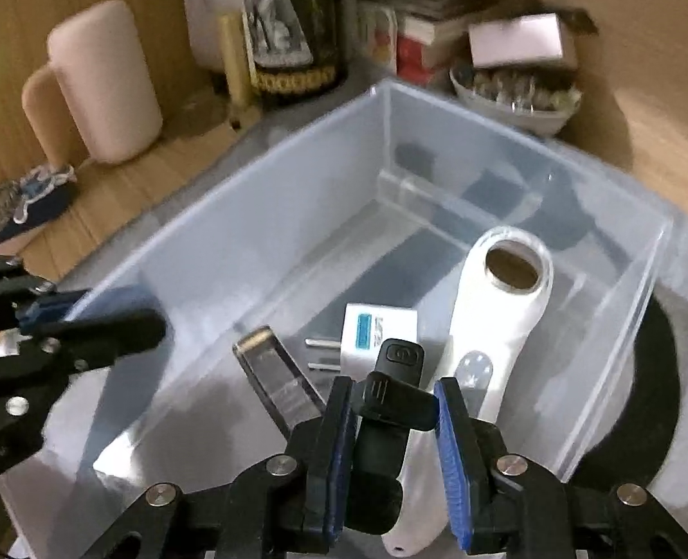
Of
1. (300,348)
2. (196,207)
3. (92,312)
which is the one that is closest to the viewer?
(92,312)

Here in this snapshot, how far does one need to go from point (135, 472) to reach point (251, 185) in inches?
5.76

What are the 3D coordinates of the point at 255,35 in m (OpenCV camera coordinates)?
(-0.068, -0.175, 0.242)

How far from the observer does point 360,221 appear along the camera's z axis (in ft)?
0.77

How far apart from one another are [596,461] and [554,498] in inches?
4.61

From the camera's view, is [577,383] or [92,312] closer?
[92,312]

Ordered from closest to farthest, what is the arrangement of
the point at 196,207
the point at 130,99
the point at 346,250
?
the point at 196,207, the point at 346,250, the point at 130,99

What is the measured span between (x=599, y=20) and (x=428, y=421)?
13.08 inches

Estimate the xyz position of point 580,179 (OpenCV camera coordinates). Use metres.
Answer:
(0.103, -0.046, 0.149)

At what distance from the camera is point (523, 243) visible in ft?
0.55

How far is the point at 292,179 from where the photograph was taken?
0.18 meters

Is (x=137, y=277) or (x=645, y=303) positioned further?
(x=137, y=277)

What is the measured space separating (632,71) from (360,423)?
33.6 cm

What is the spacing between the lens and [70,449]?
164 millimetres

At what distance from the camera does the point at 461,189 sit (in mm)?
210

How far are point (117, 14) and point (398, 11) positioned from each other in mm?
232

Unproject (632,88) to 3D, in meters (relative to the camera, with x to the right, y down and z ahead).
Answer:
(0.234, -0.165, 0.238)

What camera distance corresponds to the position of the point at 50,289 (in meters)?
0.13

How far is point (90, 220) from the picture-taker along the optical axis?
0.946 feet

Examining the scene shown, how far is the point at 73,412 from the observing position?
177 mm

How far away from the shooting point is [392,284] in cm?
20.8

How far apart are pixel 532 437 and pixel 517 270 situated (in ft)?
0.25

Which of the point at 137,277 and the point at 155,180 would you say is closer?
the point at 137,277
